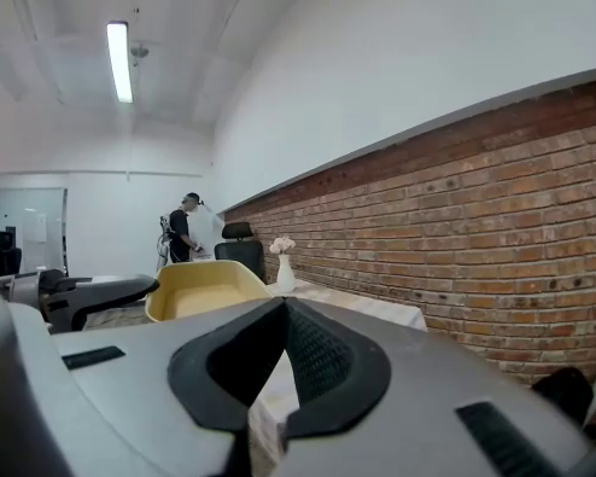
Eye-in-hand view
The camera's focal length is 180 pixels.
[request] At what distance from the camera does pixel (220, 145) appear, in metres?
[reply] Roughly 2.550m.
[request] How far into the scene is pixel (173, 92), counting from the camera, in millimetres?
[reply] Roughly 1801mm.
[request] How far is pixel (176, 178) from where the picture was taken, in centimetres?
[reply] Roughly 259.9cm.
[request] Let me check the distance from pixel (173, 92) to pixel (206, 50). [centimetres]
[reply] Roughly 98.5cm.
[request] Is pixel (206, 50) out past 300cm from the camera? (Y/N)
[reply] N.
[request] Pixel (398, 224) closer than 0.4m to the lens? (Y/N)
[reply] N.
